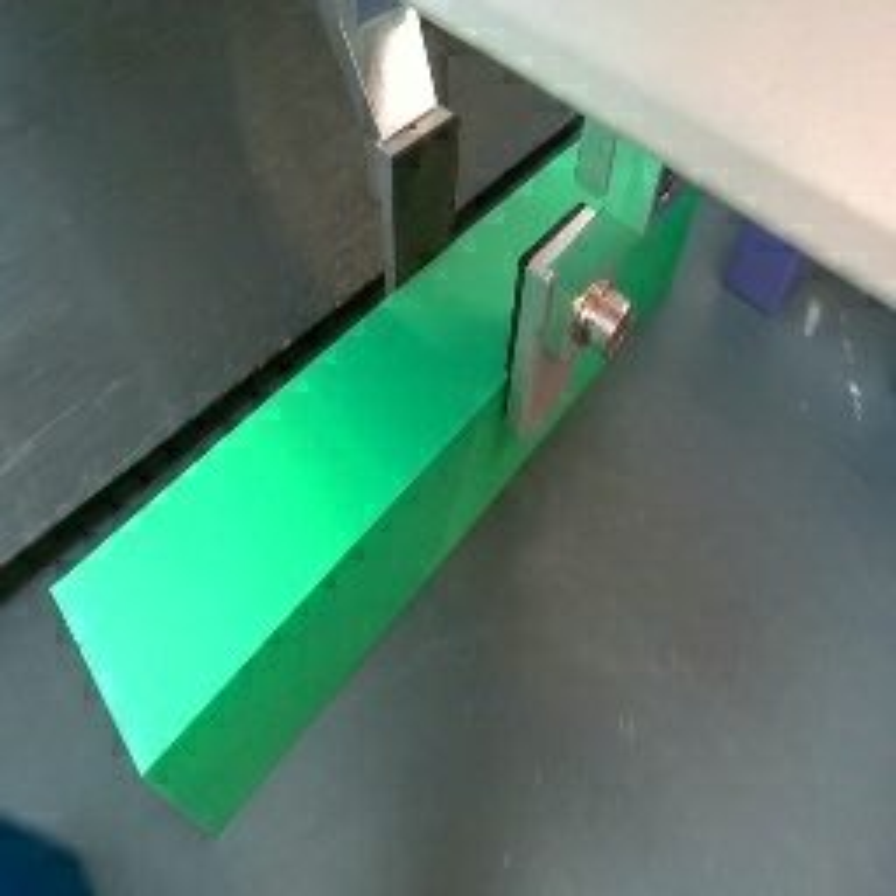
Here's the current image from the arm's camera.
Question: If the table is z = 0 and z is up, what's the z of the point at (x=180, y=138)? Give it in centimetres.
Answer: 4.9 centimetres.

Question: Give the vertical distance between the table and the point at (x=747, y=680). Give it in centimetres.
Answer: 0.0 centimetres.

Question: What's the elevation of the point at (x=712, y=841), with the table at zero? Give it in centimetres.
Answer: 0.0 centimetres.

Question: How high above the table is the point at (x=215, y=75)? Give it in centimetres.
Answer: 5.6 centimetres.

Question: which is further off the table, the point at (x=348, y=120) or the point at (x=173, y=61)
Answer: The point at (x=173, y=61).

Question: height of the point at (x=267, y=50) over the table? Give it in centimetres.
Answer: 5.5 centimetres.

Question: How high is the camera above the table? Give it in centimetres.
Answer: 12.9 centimetres.

